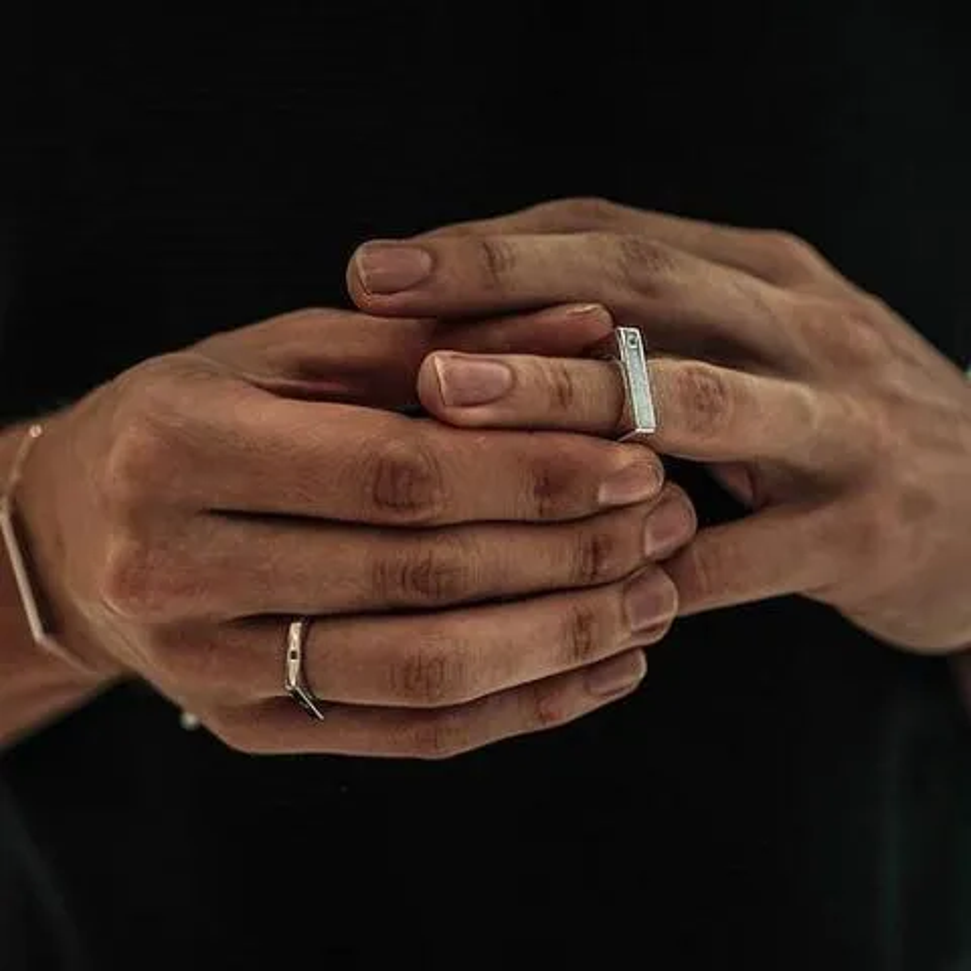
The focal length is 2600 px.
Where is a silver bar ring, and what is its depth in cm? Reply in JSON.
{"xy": [632, 381], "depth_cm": 50.4}
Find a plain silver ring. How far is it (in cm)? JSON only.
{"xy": [296, 668], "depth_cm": 49.9}
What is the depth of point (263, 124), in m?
0.565
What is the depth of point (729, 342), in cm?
54.3
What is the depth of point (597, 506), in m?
0.501
